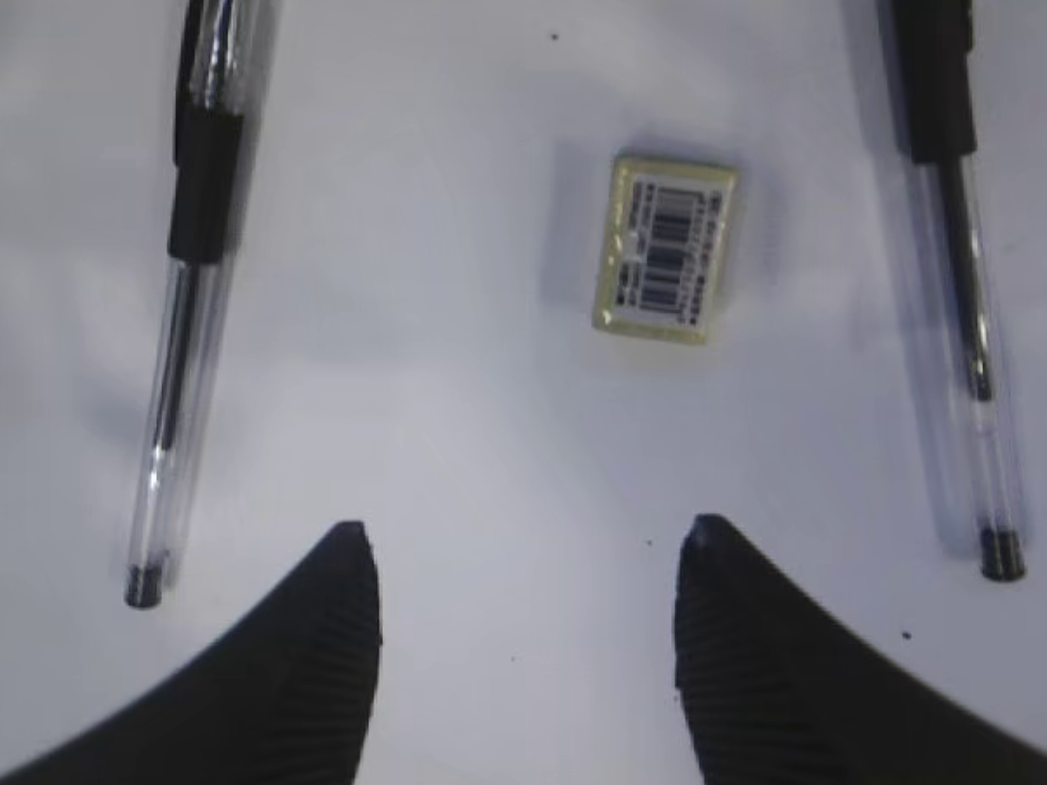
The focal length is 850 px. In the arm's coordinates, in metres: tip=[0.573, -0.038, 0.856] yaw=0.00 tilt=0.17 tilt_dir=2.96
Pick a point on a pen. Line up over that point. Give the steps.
Pen: at (214, 67)
Spot straight below the gripper: (562, 376)
Gap right in the image ~ -0.067 m
Gap up in the image ~ 0.059 m
Image right, in the arm's axes = (cos(yaw), sin(yaw)) = (cos(0.00), sin(0.00)) = (1.000, 0.000)
Image up, in the arm's axes = (-sin(yaw), cos(yaw)) = (0.000, 1.000)
Move = gap right * image right + gap up * image up = -0.067 * (1.000, 0.000) + 0.059 * (0.000, 1.000) = (-0.067, 0.059) m
Goal = tip + move = (0.573, -0.038) + (-0.067, 0.059) = (0.506, 0.021) m
Distance to move = sqrt((-0.067)**2 + 0.059**2) = 0.089 m
Lined up to begin with (within 0.02 m)? 0.089 >= 0.02, so no
